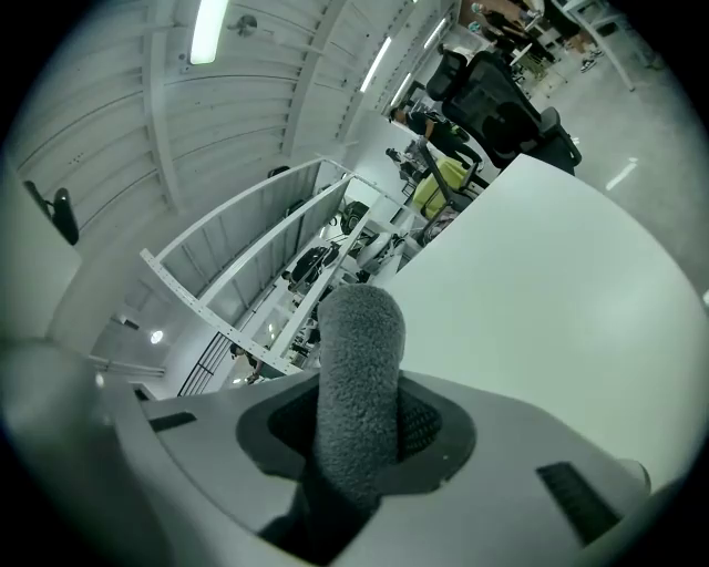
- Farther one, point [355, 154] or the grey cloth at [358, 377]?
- Point [355, 154].
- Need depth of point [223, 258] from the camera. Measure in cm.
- 118.3 cm.
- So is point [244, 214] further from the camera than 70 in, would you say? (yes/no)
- No.
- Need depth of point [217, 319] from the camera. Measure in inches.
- 24.3 in.
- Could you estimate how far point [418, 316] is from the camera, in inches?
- 13.5 in.
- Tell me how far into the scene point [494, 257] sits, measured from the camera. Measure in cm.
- 21.8 cm.
